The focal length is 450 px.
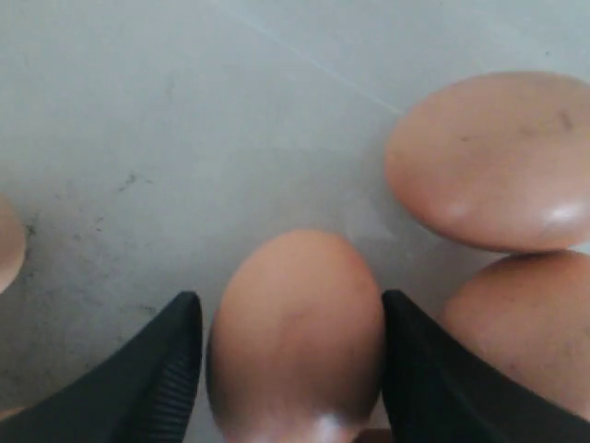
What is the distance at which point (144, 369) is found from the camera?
80mm

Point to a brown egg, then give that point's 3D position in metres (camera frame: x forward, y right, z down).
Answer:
(295, 342), at (0.095, 0.000, 0.029)

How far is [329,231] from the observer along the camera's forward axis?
13.8 centimetres

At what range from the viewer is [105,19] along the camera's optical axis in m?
0.141

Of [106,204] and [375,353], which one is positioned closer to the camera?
[375,353]

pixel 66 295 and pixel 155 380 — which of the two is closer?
pixel 155 380

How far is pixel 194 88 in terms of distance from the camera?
5.52 inches

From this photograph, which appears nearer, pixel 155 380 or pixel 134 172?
pixel 155 380

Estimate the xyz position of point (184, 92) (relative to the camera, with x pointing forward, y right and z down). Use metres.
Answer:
(0.140, -0.033, -0.034)

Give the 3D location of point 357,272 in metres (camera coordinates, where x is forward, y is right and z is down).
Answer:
(0.107, 0.015, 0.016)

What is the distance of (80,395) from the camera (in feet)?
0.235

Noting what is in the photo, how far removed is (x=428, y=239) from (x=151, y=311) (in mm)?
87

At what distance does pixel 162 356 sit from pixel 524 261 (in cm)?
8.0

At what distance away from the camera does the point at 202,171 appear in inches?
5.50

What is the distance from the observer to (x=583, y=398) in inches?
3.50

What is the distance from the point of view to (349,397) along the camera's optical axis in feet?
0.312

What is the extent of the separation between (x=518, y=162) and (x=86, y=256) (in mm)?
122

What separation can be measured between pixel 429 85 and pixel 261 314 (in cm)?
8.6
